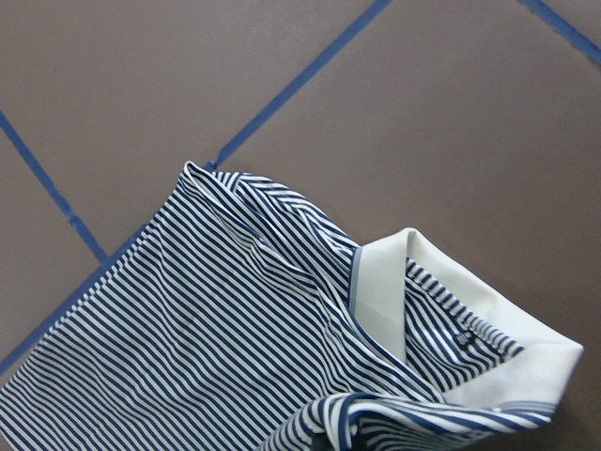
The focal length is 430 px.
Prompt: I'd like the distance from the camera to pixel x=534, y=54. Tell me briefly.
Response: Roughly 32.2 centimetres from the viewpoint.

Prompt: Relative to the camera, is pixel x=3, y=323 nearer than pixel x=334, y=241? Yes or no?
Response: No

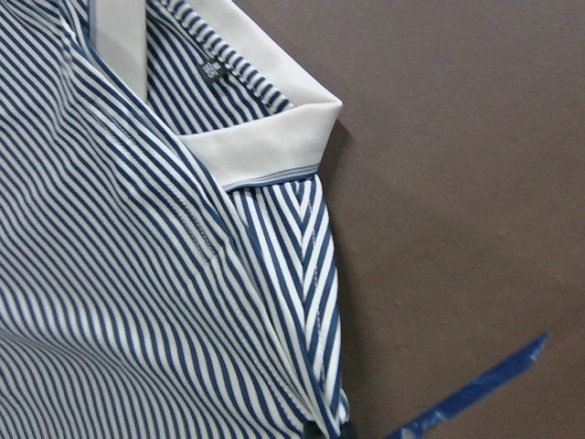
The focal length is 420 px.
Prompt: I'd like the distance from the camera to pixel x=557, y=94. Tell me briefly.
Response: Roughly 22.6 centimetres from the viewpoint.

